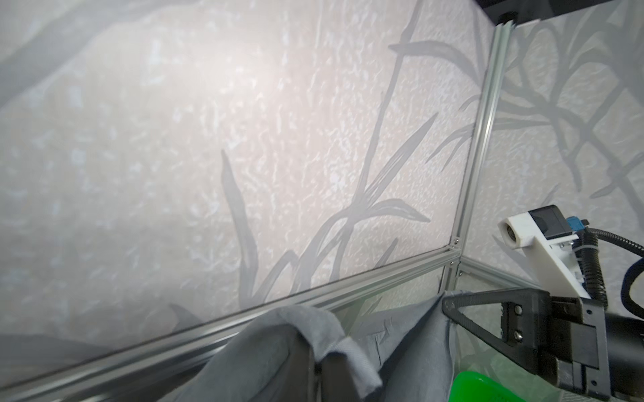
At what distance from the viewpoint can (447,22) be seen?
1.469 feet

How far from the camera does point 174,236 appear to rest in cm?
24.4

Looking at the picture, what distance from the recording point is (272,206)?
30.7 cm

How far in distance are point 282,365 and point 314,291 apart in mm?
298

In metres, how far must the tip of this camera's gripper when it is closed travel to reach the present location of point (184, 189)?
0.215

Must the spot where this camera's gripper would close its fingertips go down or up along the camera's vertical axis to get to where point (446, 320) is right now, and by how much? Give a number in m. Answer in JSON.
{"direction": "down", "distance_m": 0.070}

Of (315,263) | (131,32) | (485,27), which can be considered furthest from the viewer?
(485,27)

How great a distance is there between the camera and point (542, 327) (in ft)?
0.655

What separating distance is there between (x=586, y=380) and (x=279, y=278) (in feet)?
1.019

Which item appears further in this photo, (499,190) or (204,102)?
(499,190)

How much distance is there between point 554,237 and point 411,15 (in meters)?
0.372

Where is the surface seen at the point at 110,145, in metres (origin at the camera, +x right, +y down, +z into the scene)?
(-0.186, -0.045, 0.199)

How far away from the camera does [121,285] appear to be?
225 mm

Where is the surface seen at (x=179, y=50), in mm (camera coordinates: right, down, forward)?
(-134, -132, 214)

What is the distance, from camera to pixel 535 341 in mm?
198

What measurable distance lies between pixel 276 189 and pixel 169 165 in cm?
12.3

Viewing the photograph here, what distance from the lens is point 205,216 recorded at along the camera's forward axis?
25.9 centimetres

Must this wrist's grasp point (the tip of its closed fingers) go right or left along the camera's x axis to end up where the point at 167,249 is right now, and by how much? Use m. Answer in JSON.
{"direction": "left", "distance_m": 0.164}

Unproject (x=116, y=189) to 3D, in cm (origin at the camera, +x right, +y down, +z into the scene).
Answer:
(-18.8, -0.9, 20.8)

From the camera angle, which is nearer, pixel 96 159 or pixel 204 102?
pixel 96 159

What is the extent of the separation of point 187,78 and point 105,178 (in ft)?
0.372

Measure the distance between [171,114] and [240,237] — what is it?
0.483 feet

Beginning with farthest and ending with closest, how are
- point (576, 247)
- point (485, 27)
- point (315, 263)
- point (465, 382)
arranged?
point (465, 382)
point (485, 27)
point (315, 263)
point (576, 247)

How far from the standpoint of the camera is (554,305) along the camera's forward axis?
0.205 meters

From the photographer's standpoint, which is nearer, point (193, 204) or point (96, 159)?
point (96, 159)

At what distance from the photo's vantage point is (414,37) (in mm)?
400

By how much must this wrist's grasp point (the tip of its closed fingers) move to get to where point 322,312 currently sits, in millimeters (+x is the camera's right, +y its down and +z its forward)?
(1, -8, -2)
